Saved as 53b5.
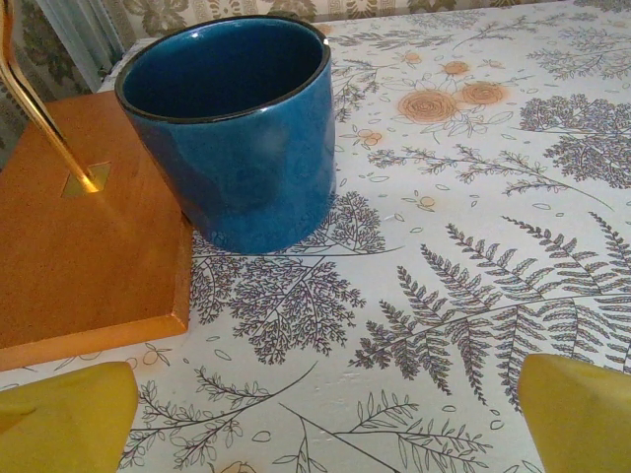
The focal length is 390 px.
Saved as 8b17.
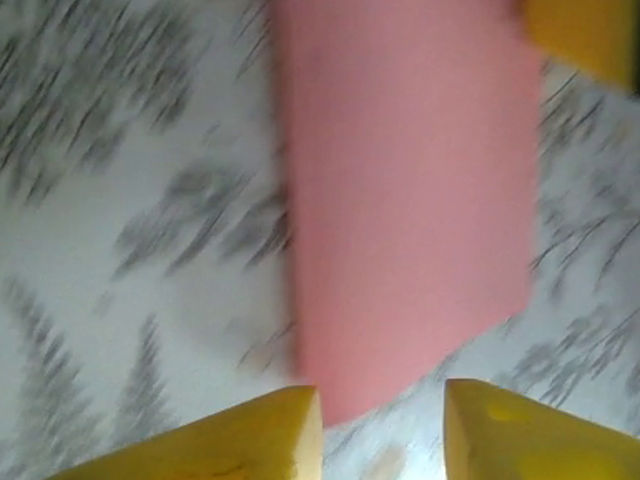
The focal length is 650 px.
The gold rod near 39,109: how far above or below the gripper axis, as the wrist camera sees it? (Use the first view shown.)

up by 4.6 centimetres

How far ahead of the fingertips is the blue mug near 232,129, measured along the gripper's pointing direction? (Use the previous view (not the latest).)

about 6.9 centimetres

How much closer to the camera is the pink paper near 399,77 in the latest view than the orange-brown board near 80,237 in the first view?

3.7 centimetres

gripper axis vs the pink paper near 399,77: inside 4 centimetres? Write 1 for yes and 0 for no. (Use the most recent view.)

1

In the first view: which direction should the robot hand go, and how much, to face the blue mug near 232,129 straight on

left by 3.3 centimetres; up by 4.7 centimetres

